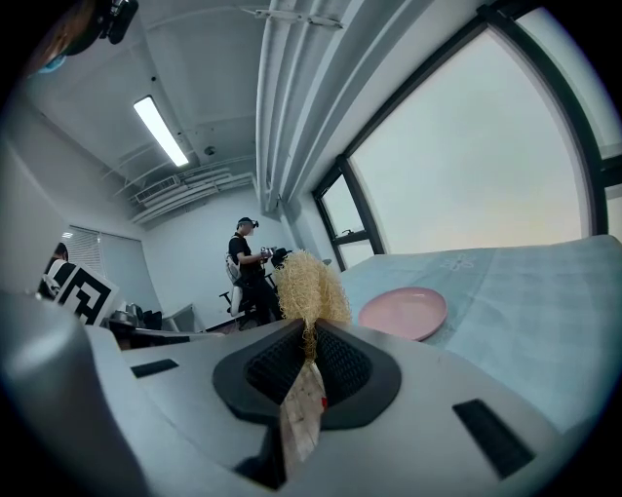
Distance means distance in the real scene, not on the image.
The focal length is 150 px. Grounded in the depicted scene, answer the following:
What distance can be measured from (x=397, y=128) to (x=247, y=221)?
6.437 ft

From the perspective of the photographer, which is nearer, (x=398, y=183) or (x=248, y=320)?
(x=398, y=183)

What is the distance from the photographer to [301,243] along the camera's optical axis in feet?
9.198

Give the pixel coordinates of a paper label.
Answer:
[298,417]

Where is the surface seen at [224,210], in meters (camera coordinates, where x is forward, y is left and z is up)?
(2.713, 1.760, 0.767)

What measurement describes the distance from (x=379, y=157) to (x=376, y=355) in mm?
1405

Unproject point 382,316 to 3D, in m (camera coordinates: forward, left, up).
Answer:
(0.406, -0.220, -0.209)

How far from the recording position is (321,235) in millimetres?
2250

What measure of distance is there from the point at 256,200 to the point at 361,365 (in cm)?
325.9

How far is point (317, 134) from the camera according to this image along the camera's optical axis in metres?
1.155

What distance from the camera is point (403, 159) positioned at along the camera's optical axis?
2.911 feet

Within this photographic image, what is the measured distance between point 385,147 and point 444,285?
1.103 meters

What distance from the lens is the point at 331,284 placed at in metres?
0.116

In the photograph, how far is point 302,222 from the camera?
240.7cm

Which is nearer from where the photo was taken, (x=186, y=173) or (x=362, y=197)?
(x=362, y=197)

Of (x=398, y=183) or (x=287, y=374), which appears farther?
(x=398, y=183)

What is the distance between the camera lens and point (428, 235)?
94.2cm

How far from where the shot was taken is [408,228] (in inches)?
43.30
